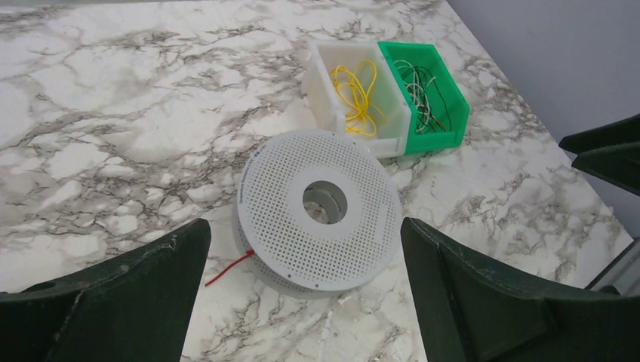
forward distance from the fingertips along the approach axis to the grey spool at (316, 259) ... 79 millimetres
